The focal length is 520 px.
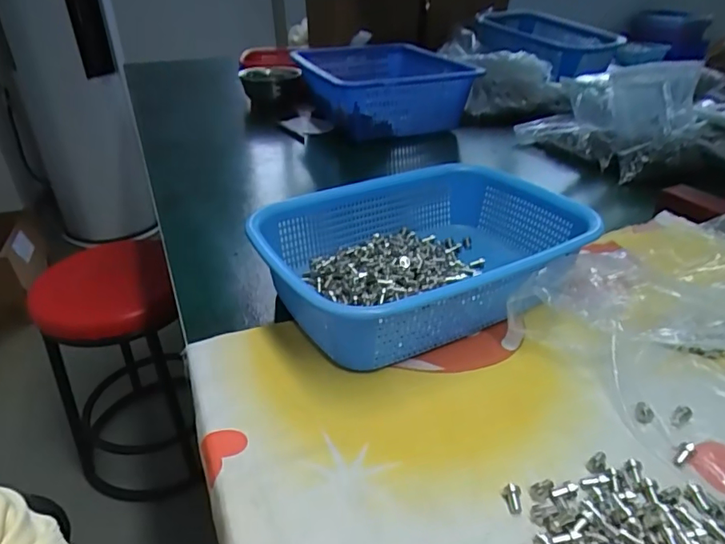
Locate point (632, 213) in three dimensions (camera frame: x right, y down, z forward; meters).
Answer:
(0.379, -0.083, 0.729)

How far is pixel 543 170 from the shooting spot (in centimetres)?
81.9

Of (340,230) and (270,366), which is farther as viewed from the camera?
(340,230)

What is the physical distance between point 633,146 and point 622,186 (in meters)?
0.06

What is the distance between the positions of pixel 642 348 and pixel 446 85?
1.804ft

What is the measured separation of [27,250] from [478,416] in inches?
80.84

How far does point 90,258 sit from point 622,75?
38.63 inches

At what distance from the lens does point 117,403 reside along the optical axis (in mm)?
1418

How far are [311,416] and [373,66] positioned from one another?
2.872 feet

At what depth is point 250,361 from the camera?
1.345ft

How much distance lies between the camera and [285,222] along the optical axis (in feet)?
1.62

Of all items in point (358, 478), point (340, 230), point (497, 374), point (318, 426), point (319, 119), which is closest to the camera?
point (358, 478)

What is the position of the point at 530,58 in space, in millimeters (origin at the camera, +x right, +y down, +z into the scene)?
(304, -388, 941)

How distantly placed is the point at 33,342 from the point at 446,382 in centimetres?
171.3

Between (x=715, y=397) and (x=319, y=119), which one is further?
(x=319, y=119)

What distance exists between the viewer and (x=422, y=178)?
0.55m

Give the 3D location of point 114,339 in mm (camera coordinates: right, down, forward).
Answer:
(-482, 132, 1010)

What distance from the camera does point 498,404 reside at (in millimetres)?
366

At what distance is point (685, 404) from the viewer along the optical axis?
35.6 cm

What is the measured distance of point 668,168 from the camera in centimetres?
68.8

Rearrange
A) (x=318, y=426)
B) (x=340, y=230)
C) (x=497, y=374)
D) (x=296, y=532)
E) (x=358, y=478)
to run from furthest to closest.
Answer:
1. (x=340, y=230)
2. (x=497, y=374)
3. (x=318, y=426)
4. (x=358, y=478)
5. (x=296, y=532)

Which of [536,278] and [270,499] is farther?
[536,278]

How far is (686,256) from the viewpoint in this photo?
0.44 meters
